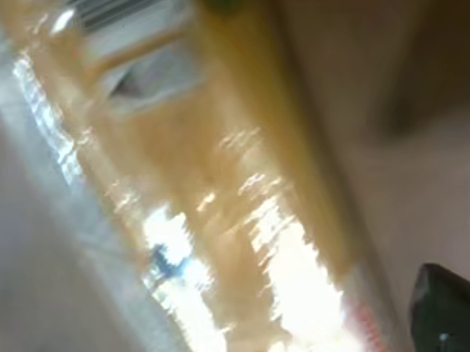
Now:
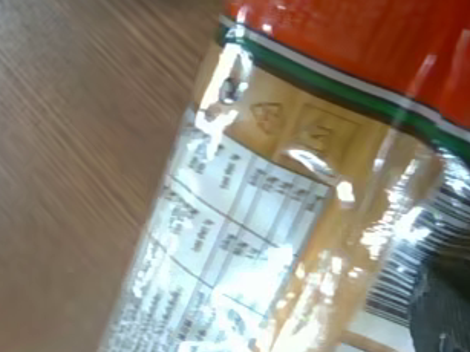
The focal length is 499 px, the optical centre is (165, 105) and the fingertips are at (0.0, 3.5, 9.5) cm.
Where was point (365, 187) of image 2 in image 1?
out of view
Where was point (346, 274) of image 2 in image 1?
[44, 29]
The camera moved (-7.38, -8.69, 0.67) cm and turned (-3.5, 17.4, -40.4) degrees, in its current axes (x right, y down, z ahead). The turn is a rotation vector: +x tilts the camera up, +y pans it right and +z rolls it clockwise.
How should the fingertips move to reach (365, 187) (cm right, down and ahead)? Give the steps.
Match in image 1: out of view, so can't triangulate
Estimated depth ~ 9.1 cm
Right of the camera = (x - centre x) * depth / focal length = (365 - 165) * 9.1 / 499 = 3.6 cm
Down from the camera = (y - centre y) * depth / focal length = (187 - 105) * 9.1 / 499 = 1.5 cm
From the fingertips = (right, down, depth) - fingertips = (3.6, 1.5, 9.1) - (0.0, 3.5, 9.5) = (3.6, -2.0, -0.4) cm
Between the fingers? no
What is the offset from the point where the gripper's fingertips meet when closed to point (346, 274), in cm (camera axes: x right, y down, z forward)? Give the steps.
Match in image 1: (44, 29)
Lens distortion: small
Without the rotation = (44, 29) rotated by (3.5, -17.4, 40.4) degrees = (-20, -134)
Parallax in y = -134 - 274 = -408 px
Pixels from centre = -134 - 105 = -239 px
Depth = (focal length * move down - pixels from centre * move ahead) / parallax = (499 * (-8.69) - (-239) * 0.67) / (-408) = (-4336.31 - (-160.13)) / (-408) = -4176.18 / (-408) = 10.2 cm
Right of the camera = (x - centre x) * depth / focal length = (346 - 165) * 10.2 / 499 = 3.7 cm
Down from the camera = (y - centre y) * depth / focal length = (274 - 105) * 10.2 / 499 = 3.5 cm
From the fingertips = (right, down, depth) - fingertips = (3.7, 3.5, 10.2) - (0.0, 3.5, 9.5) = (3.7, 0.0, 0.7) cm
Between the fingers? maybe
